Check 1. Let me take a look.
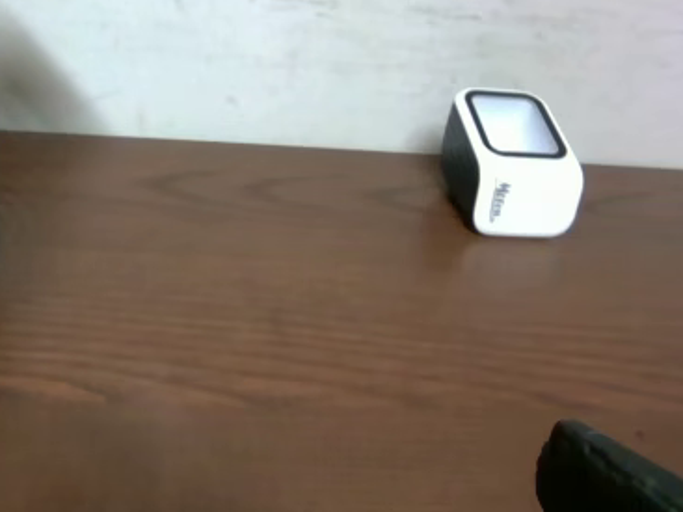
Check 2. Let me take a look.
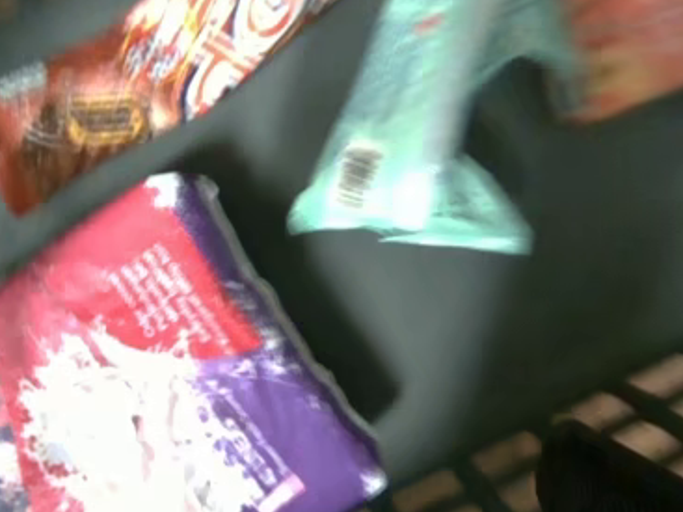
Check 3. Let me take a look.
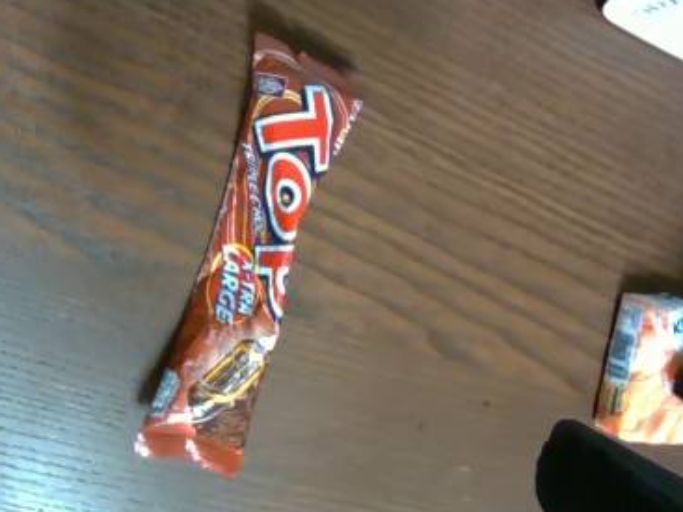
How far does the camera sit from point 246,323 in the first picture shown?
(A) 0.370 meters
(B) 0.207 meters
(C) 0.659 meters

A

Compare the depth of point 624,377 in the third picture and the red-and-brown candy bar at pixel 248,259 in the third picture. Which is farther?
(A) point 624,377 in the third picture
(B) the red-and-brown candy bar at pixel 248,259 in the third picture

A

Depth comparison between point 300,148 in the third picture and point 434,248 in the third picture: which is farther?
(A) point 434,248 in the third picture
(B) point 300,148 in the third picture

A

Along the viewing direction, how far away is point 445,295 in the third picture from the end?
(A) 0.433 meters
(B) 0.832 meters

A

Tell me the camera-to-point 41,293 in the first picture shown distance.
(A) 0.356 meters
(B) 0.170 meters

A

